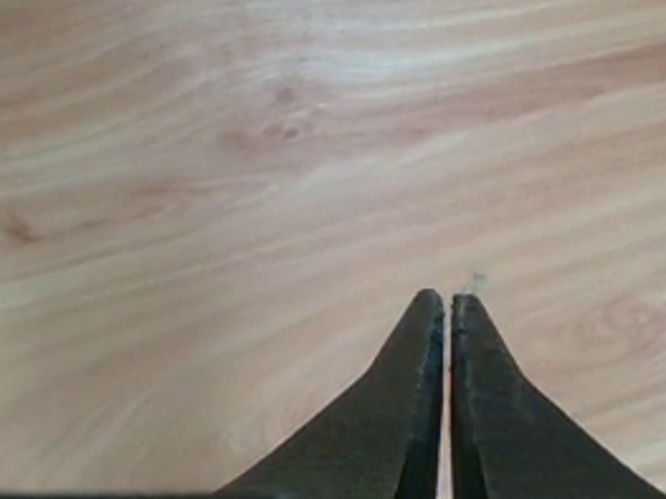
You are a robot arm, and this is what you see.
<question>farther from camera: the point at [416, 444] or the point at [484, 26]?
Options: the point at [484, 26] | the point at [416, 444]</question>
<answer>the point at [484, 26]</answer>
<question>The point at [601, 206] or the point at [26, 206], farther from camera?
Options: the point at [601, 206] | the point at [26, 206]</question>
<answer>the point at [601, 206]</answer>
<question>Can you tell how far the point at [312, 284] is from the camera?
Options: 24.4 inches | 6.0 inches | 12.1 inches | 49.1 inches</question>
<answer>12.1 inches</answer>
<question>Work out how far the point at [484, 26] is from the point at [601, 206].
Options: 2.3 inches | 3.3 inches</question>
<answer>3.3 inches</answer>
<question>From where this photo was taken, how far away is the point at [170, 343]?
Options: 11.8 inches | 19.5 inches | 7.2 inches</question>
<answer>11.8 inches</answer>
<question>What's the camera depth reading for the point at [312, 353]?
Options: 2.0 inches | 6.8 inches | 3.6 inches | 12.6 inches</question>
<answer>12.6 inches</answer>
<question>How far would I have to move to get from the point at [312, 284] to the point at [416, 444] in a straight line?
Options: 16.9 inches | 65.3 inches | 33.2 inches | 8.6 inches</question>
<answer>8.6 inches</answer>
